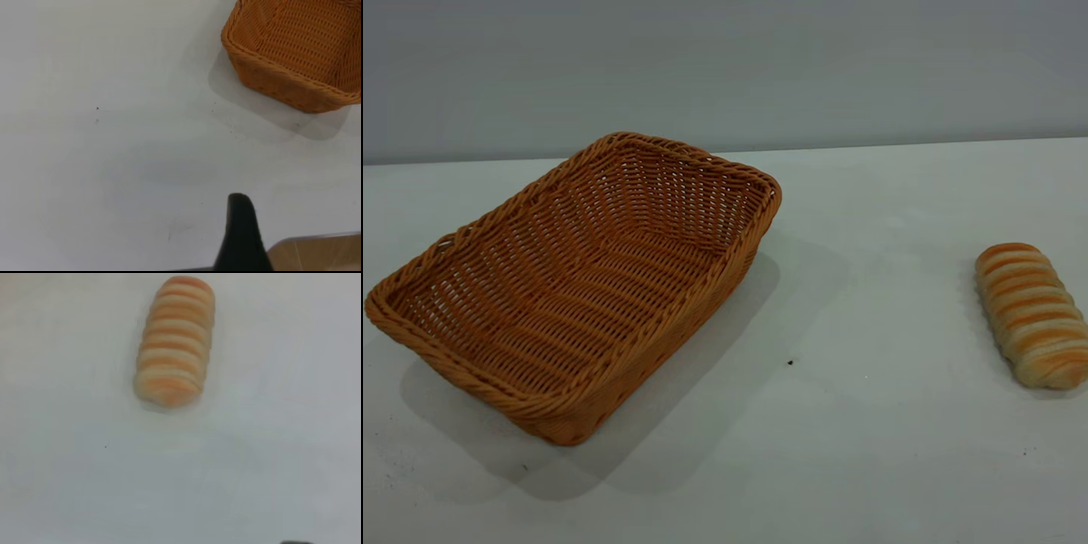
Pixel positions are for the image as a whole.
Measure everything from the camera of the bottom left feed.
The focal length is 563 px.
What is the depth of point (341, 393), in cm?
53.1
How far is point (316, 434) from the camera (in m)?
0.51
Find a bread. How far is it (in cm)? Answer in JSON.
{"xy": [176, 341], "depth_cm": 50.1}
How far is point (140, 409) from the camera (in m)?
0.51
